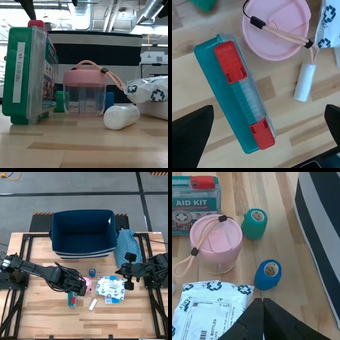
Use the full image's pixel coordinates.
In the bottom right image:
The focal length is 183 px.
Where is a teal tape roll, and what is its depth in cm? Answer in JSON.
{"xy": [254, 223], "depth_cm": 38.3}
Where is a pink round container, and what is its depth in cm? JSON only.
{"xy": [216, 239], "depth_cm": 30.5}
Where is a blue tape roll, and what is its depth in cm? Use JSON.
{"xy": [267, 274], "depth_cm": 34.5}
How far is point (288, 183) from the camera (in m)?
0.533
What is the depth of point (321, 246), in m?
0.341
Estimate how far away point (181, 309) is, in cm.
26.8
